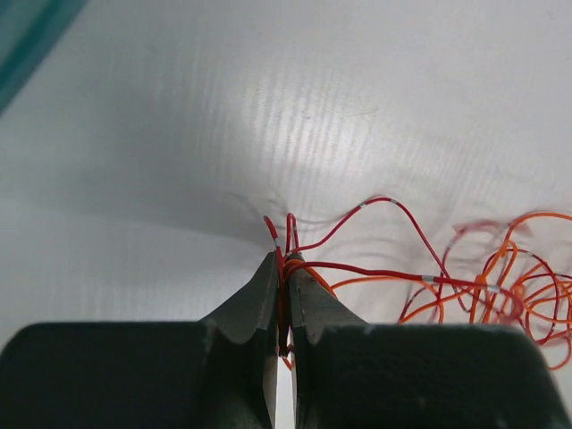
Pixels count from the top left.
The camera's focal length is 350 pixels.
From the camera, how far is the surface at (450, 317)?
I'd say 7.7in.
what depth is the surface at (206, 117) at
5.1in from the camera.
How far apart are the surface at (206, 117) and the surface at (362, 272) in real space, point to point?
3.9in or so.
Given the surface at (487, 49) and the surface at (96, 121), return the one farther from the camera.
I'd go with the surface at (487, 49).
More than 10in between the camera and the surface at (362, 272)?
no
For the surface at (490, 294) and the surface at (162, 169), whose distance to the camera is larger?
The surface at (490, 294) is more distant.
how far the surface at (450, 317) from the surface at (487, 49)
Looks like 5.3in.
